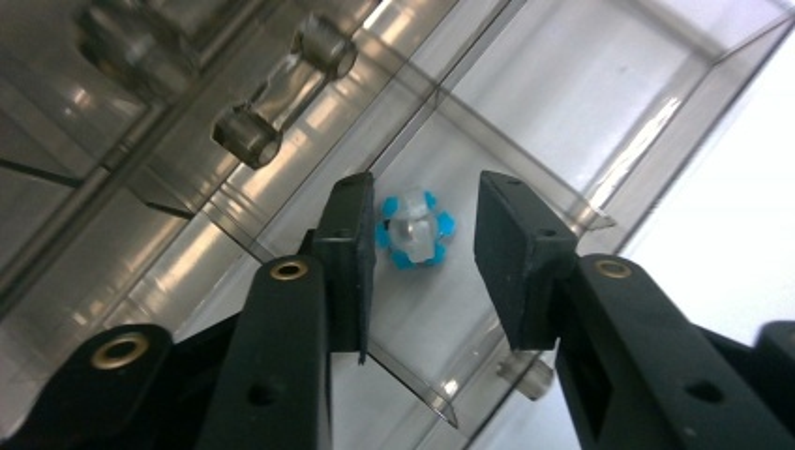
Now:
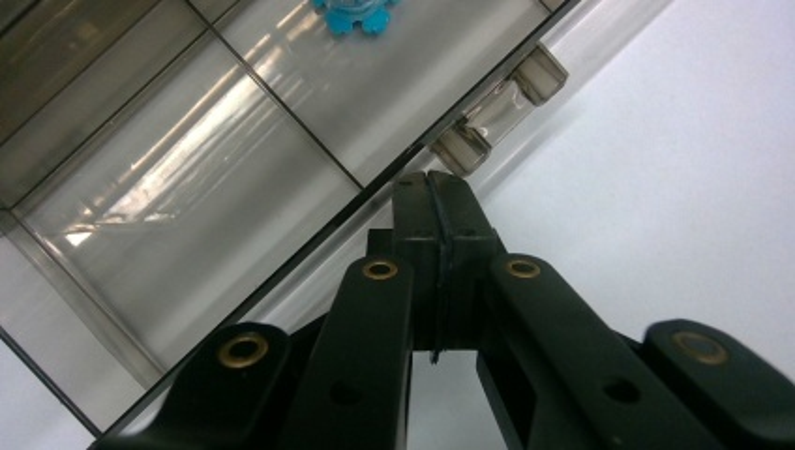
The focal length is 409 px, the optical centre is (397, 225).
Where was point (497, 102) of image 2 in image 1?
hidden
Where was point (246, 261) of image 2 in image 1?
hidden
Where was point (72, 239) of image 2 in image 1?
hidden
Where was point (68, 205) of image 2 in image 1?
hidden
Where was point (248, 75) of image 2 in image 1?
hidden
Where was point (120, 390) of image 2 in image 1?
out of view
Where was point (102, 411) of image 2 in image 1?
out of view
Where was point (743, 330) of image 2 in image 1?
out of view
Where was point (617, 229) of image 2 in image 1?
hidden
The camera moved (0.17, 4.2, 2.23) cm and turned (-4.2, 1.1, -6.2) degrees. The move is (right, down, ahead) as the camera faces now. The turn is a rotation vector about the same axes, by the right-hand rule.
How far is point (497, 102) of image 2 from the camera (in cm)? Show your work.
In image 1: hidden, so can't triangulate
Depth by eye ≈ 10.1 cm
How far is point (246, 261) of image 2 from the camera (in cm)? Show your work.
In image 1: hidden, so can't triangulate
Depth by eye ≈ 10.9 cm
